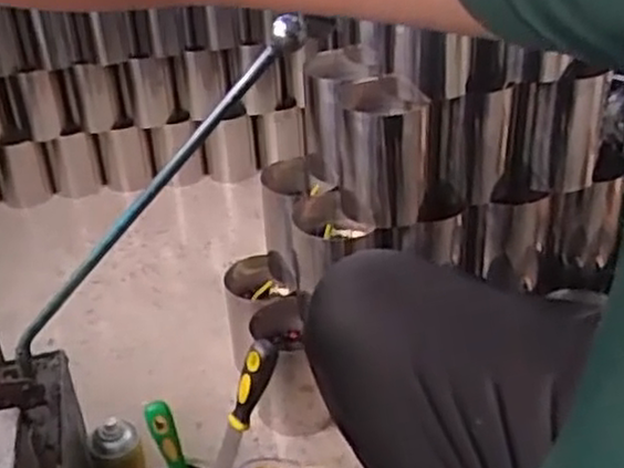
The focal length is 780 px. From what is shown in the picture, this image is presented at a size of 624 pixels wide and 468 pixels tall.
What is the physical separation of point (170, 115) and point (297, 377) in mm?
877

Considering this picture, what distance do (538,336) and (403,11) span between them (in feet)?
1.167

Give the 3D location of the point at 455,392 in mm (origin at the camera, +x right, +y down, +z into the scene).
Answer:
(106, 117, 597)

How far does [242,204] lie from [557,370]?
121.0 cm

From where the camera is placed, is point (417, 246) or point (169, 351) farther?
point (169, 351)

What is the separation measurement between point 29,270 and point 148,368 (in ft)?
1.356

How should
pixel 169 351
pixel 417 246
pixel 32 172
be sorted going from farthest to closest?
pixel 32 172
pixel 169 351
pixel 417 246

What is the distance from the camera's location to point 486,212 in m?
1.063

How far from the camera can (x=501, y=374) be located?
596 mm

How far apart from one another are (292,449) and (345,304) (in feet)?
1.930

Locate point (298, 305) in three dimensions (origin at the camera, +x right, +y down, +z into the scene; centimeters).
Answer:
(-2.2, 10.8, 118.8)

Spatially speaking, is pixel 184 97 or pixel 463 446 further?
pixel 184 97

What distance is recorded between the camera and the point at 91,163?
1766 millimetres

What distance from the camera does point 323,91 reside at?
1.051 m

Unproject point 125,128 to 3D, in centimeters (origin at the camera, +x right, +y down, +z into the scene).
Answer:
(-42.3, -23.8, 173.1)

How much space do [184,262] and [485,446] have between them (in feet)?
3.509

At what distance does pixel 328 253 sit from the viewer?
1030mm

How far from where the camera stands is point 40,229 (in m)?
1.688

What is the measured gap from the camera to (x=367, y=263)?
25.37 inches

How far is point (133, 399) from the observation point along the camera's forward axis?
1.250 m

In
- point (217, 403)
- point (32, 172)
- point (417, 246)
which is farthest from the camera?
point (32, 172)

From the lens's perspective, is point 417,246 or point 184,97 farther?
point 184,97

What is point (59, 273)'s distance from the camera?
155.5 cm
